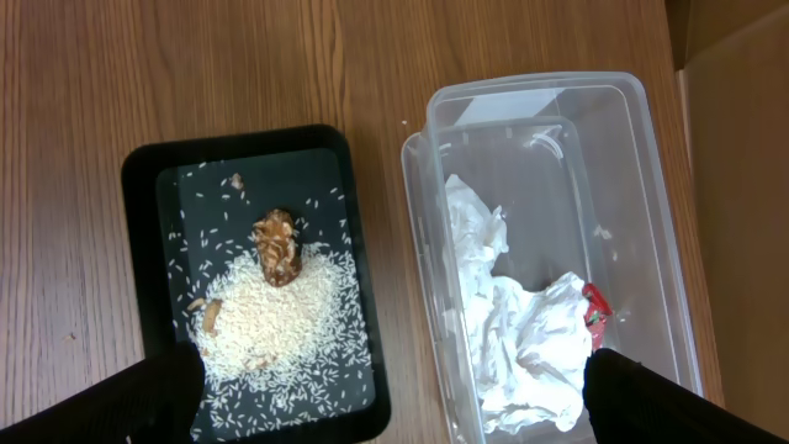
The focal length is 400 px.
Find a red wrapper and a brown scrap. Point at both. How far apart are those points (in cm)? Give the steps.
Red wrapper: at (593, 307), depth ≈ 36.2 cm
Brown scrap: at (277, 247), depth ≈ 35.5 cm
Gap across the image ≈ 28.9 cm
Depth gap = 36.2 - 35.5 = 0.7 cm
Total distance = √(gap across the image² + depth gap²) = √(28.9² + 0.7²) = 28.9 cm
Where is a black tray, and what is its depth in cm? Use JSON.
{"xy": [149, 185], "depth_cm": 35.3}
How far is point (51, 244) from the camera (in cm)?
34.4
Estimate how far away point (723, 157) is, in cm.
44.7
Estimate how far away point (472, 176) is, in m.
0.408
